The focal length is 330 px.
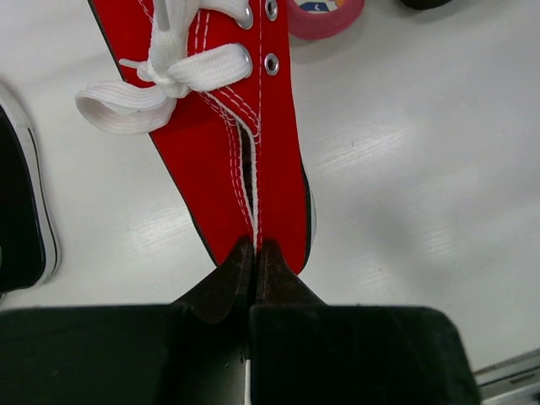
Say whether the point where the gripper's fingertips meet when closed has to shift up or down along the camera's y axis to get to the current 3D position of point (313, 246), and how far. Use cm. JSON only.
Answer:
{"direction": "down", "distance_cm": 2.8}

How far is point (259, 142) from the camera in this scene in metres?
0.130

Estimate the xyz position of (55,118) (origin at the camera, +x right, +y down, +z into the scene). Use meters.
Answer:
(-0.252, -0.103, 0.379)

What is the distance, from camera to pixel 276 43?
0.134 metres

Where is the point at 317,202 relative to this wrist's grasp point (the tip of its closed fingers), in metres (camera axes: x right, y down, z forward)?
(0.056, -0.021, 0.220)

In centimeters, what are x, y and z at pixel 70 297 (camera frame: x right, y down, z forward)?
(-23.5, 10.5, 38.1)

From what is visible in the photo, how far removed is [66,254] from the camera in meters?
0.380

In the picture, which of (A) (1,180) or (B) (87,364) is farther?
(A) (1,180)

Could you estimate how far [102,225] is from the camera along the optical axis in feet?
1.243

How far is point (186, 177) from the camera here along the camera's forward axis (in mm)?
150

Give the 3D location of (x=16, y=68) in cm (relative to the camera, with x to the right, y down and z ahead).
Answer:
(-29.7, -16.1, 38.0)

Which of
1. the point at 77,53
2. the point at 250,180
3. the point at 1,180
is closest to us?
the point at 250,180

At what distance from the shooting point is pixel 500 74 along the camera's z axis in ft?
1.186

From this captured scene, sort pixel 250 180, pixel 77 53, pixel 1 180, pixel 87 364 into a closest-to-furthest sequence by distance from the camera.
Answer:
pixel 87 364, pixel 250 180, pixel 1 180, pixel 77 53

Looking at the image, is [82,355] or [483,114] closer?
[82,355]

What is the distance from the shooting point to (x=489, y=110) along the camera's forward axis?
36.2 centimetres

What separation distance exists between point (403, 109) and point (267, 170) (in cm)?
29.0

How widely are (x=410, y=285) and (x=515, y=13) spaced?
0.321 m

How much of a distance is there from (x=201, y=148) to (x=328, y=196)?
9.61 inches

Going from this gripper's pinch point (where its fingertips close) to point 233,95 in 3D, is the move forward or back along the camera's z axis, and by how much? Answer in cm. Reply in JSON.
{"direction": "back", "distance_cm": 2.6}

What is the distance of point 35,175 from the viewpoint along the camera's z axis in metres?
0.365

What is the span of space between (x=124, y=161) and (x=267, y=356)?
1.284ft

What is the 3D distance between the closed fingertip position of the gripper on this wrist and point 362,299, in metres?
0.259

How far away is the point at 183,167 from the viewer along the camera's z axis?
0.149 meters

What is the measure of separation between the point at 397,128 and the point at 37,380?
0.387 metres

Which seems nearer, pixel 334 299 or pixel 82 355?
pixel 82 355

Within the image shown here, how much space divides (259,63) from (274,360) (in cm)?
12.0
